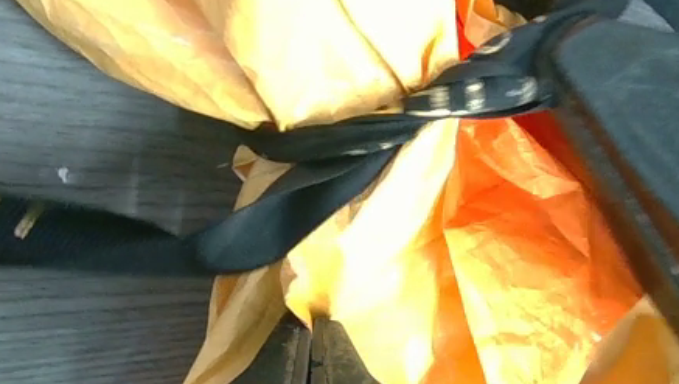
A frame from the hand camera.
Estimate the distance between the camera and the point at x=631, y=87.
That's 128 mm.
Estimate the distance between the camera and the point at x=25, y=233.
That's 131 mm.
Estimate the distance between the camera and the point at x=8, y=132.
That's 127 mm.
